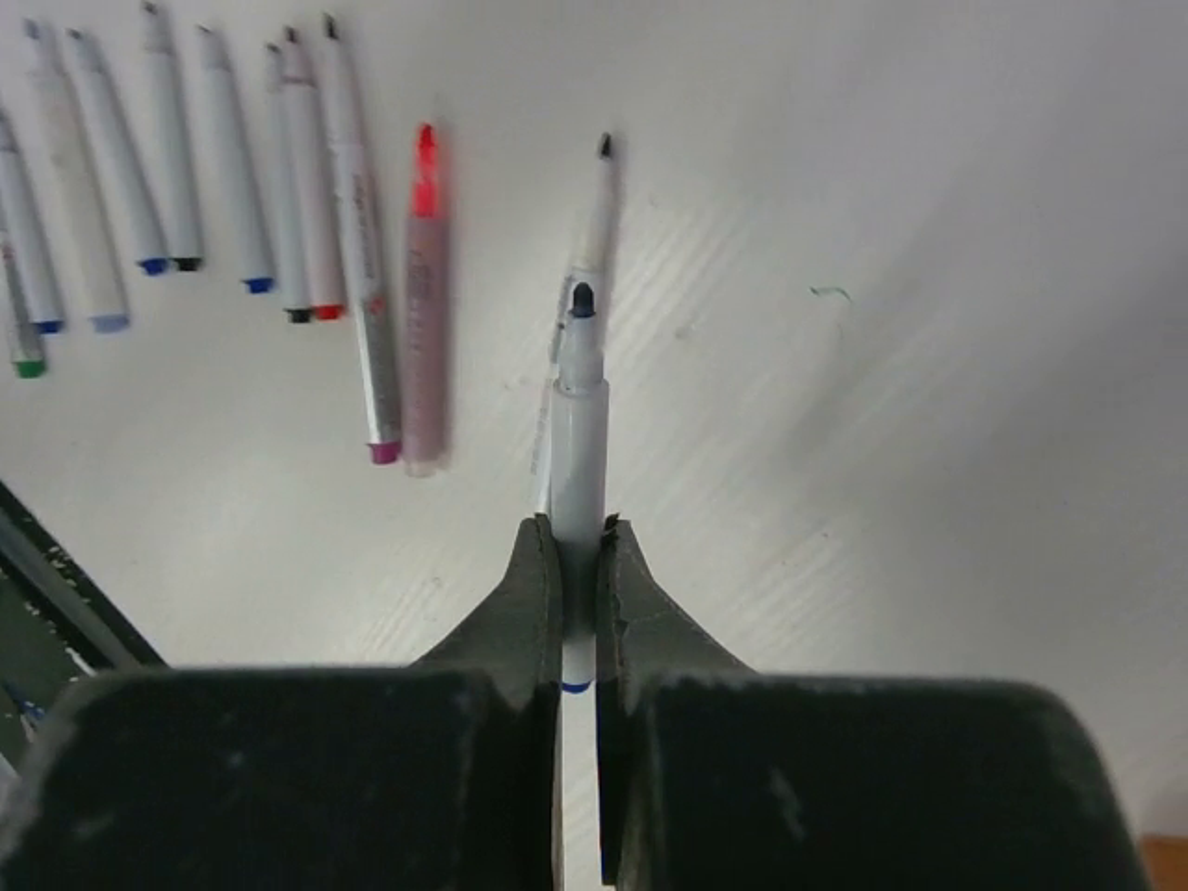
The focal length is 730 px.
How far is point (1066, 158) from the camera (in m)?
0.152
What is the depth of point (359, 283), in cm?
22.4
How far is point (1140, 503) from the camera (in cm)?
16.2
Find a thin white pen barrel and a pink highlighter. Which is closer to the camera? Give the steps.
Thin white pen barrel: pixel (576, 418), depth ~ 11.3 cm
Pink highlighter: pixel (426, 316), depth ~ 21.8 cm
Comparison: 11.3 < 21.8
Closer: thin white pen barrel
